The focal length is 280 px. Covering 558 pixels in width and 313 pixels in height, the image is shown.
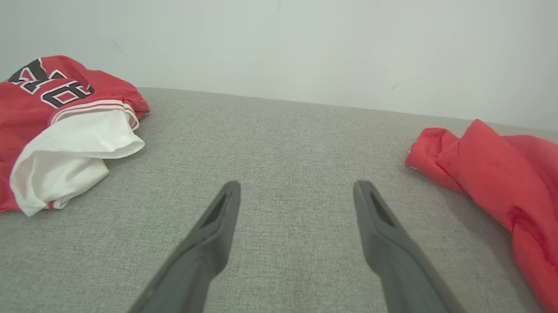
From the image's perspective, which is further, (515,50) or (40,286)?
(515,50)

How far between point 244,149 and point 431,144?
20.6cm

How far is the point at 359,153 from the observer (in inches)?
12.31

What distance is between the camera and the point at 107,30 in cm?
58.7

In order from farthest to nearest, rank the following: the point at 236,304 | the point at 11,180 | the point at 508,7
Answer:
the point at 508,7, the point at 11,180, the point at 236,304

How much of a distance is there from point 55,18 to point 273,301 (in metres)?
0.70

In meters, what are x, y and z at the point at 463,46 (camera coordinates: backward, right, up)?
(-0.581, 0.388, 0.234)

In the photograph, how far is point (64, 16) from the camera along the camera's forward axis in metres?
0.58

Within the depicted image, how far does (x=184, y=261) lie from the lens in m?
0.07

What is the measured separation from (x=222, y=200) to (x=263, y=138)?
0.761ft

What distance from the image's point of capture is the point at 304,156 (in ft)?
0.98

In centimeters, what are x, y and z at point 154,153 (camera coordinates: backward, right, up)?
(-28.7, -12.5, 0.2)

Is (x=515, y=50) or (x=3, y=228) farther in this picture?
(x=515, y=50)

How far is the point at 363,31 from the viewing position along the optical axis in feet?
1.89

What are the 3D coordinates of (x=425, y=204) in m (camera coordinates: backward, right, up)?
(-0.249, 0.136, -0.044)

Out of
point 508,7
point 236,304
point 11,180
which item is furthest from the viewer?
point 508,7

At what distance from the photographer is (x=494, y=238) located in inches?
8.74

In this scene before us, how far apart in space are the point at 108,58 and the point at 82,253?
0.55 m

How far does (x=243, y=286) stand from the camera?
178 millimetres

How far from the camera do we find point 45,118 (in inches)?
10.46

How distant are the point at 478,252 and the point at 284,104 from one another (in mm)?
319

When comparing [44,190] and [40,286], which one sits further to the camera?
[44,190]

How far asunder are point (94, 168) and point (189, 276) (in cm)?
22.3
